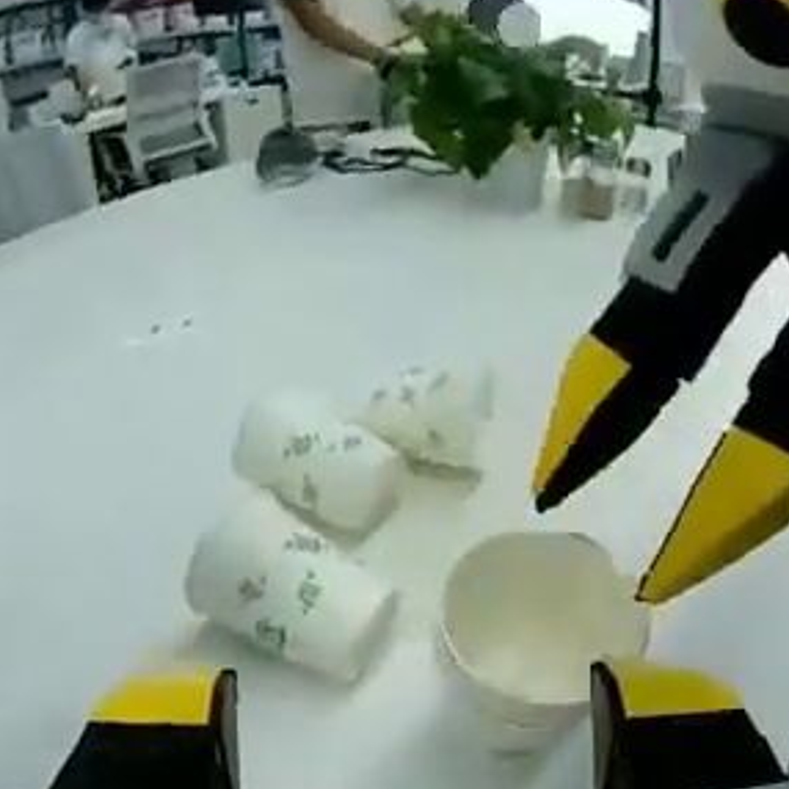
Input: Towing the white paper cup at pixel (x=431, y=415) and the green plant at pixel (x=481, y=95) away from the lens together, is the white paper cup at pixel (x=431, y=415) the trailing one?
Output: Yes.
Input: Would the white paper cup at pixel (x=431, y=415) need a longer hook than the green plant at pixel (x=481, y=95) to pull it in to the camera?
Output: No.
